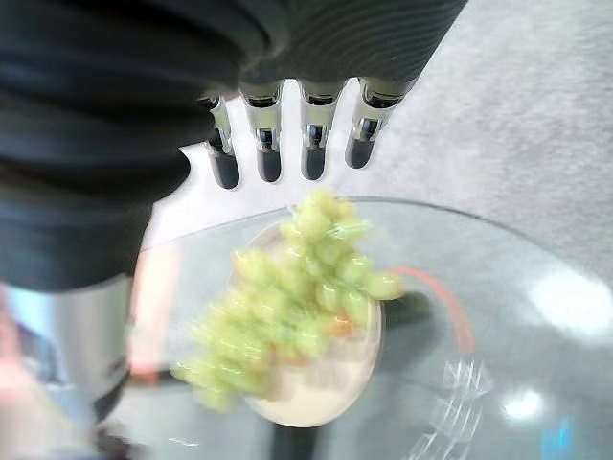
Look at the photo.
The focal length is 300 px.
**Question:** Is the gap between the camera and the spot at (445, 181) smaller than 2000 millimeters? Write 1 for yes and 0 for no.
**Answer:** 1

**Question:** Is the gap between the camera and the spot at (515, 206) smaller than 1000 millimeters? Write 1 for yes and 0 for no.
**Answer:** 1

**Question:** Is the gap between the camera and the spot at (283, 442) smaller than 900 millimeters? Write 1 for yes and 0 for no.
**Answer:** 1

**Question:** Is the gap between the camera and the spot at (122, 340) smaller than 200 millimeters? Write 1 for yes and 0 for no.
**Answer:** 1

